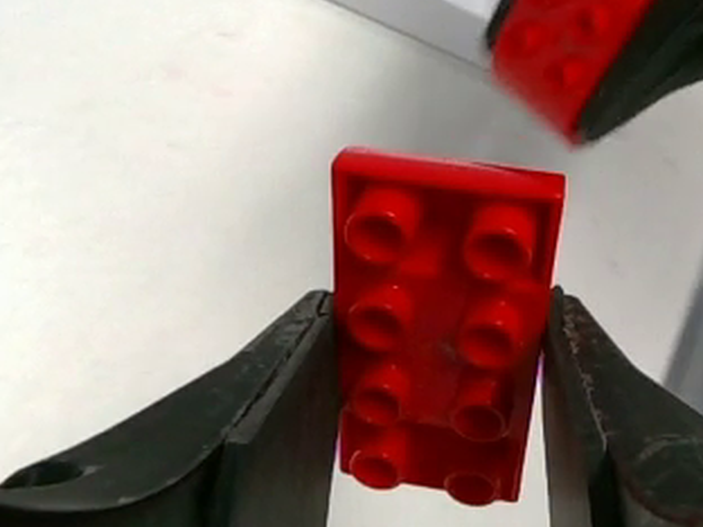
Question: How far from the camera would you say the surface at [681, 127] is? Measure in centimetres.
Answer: 54 centimetres.

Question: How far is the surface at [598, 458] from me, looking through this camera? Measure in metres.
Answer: 0.08 metres.

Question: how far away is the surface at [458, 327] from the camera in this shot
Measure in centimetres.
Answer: 13 centimetres.

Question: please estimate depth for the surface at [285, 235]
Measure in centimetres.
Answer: 40 centimetres.

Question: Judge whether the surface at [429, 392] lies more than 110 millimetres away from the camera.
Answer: Yes.

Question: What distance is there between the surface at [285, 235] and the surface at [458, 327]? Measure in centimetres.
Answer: 27 centimetres.

